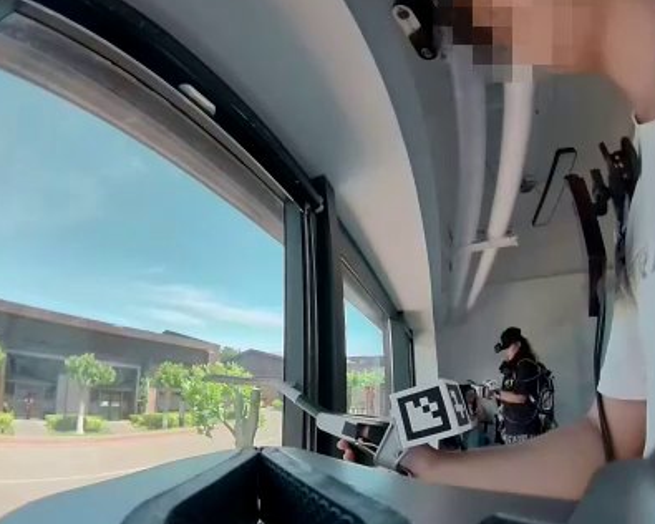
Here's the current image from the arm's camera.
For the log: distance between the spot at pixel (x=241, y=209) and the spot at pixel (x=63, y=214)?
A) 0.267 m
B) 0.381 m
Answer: B)
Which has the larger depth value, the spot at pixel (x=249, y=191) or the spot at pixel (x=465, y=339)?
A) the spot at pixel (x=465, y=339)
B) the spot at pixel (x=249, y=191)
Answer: A)
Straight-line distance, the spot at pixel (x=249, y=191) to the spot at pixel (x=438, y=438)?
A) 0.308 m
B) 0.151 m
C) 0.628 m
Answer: C)
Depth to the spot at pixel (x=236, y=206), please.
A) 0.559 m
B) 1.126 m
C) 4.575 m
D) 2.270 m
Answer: A)
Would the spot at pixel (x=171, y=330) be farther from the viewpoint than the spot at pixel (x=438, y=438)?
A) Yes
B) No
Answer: A)
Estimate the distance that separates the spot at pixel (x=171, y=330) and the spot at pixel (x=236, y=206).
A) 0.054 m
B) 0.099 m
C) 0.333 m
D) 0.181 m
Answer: C)
